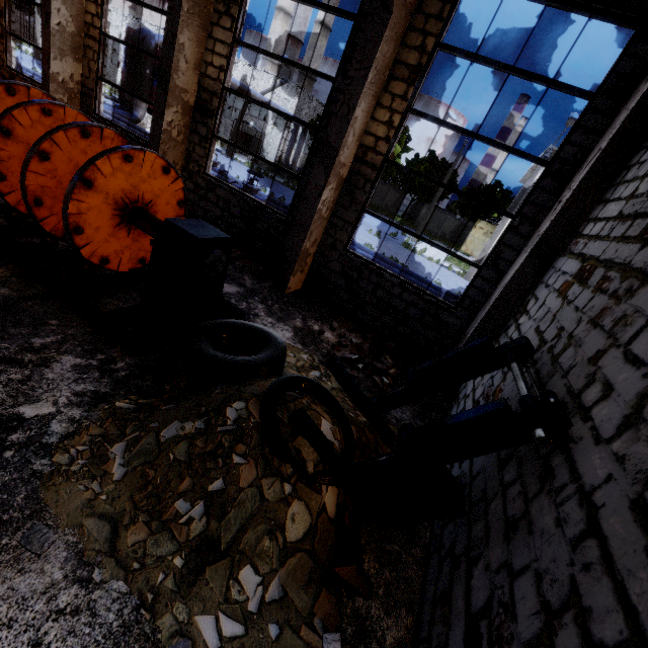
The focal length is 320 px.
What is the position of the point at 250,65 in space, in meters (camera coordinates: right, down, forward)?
(-7.13, -25.13, 31.47)

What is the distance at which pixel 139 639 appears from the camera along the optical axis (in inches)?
83.5

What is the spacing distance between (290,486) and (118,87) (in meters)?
11.6

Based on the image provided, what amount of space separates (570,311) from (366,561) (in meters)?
3.39

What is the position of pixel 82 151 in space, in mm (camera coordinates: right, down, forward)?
(-3552, -2539, 4766)

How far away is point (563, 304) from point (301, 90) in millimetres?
35388

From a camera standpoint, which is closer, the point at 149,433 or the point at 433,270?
the point at 149,433

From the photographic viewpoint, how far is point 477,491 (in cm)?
318

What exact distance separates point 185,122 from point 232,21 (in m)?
2.43

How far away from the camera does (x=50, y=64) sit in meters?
8.91

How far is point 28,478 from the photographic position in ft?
8.64

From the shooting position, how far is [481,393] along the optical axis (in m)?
4.89

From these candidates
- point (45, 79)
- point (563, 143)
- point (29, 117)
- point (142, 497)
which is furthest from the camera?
point (45, 79)

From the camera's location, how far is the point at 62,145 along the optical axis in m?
4.51

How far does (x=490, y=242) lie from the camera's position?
22031 millimetres

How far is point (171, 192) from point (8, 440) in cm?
408

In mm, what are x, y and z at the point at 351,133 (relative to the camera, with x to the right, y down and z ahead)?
(546, -3739, 6348)

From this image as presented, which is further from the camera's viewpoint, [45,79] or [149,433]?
[45,79]

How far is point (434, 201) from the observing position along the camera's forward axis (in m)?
28.7

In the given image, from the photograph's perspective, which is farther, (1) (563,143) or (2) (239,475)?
(1) (563,143)

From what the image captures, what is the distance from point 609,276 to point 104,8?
13056 mm

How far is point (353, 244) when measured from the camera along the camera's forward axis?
38.9ft

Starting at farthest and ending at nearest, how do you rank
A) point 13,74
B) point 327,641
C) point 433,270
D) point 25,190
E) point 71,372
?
point 433,270 → point 13,74 → point 25,190 → point 71,372 → point 327,641
